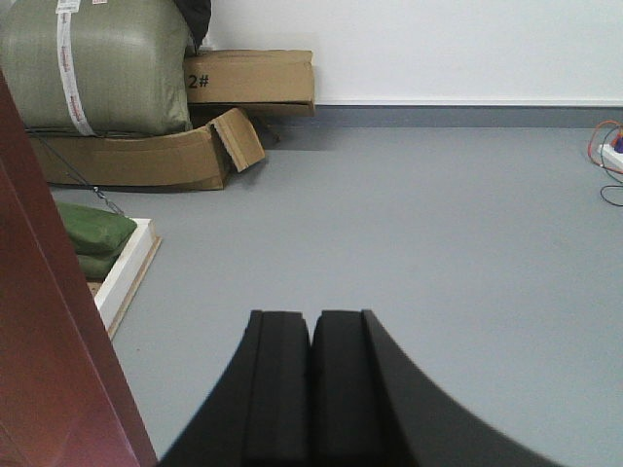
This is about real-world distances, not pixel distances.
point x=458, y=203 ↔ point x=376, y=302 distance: 0.60 m
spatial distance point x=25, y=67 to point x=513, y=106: 1.95 m
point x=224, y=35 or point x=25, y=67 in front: point x=25, y=67
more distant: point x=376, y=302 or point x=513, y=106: point x=513, y=106
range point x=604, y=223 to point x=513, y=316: 0.61 m
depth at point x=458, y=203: 1.77 m
